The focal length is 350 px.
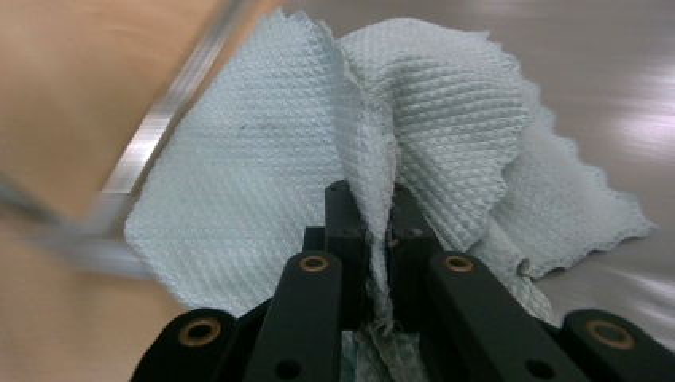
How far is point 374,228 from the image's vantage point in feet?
0.270

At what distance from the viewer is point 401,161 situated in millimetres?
95

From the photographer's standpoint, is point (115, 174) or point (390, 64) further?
point (115, 174)

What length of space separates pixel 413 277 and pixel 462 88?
5.3 cm

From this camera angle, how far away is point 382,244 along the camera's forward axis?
0.268 ft

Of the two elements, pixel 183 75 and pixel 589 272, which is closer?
pixel 589 272

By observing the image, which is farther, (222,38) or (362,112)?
(222,38)

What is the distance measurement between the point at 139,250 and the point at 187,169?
0.086ft

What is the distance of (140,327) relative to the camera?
0.350 feet

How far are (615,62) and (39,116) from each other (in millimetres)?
267

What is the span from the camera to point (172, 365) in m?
0.049

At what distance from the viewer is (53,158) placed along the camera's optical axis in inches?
5.86

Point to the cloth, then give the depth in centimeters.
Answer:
[263, 183], 9.7 centimeters

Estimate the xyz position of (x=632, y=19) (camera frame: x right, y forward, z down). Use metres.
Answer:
(0.143, 0.167, -0.083)

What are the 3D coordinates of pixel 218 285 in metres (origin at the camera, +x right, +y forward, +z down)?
(-0.031, 0.092, 0.025)

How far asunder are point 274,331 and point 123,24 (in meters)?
0.224

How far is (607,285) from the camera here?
102 mm

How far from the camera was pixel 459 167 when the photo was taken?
0.305 feet
